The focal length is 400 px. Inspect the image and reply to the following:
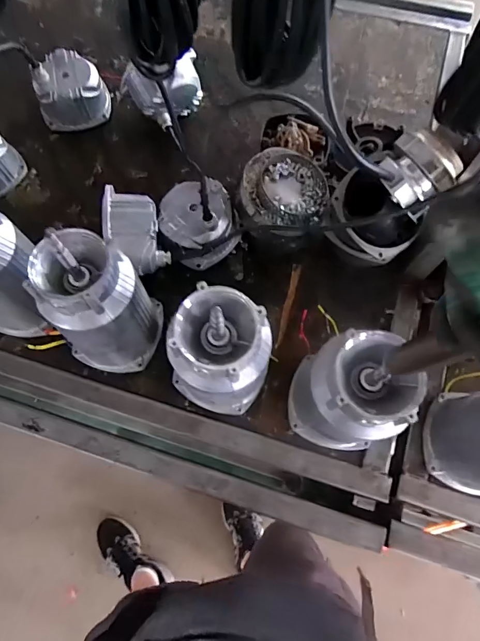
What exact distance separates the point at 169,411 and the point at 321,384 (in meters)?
0.26

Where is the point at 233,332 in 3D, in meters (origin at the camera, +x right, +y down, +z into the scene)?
(-0.007, 0.014, 0.448)

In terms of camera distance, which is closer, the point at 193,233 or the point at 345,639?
the point at 345,639

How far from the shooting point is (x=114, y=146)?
0.78 metres

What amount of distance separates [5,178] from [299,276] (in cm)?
55.2

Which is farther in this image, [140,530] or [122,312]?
[140,530]

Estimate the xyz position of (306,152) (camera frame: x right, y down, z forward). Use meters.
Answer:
(0.114, -0.289, 0.689)

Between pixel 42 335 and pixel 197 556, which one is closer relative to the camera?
pixel 42 335

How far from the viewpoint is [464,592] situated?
1288mm

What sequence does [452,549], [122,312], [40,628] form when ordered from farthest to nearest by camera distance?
[40,628]
[452,549]
[122,312]

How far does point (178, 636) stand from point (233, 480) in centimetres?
21.7

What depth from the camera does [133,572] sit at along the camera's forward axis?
1132 millimetres

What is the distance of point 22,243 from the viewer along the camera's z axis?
535mm

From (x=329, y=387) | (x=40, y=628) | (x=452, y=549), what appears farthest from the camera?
(x=40, y=628)

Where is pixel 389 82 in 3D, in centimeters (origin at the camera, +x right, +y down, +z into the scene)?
(31.2, -49.6, 83.7)

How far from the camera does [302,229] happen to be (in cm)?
62.8

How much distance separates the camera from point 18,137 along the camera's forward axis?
30.36 inches

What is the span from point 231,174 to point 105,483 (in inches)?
43.84

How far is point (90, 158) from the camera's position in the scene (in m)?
0.77

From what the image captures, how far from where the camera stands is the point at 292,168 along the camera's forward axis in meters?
0.64

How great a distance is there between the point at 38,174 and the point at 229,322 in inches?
21.89

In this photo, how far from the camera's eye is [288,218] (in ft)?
2.01

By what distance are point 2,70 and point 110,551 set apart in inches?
50.54
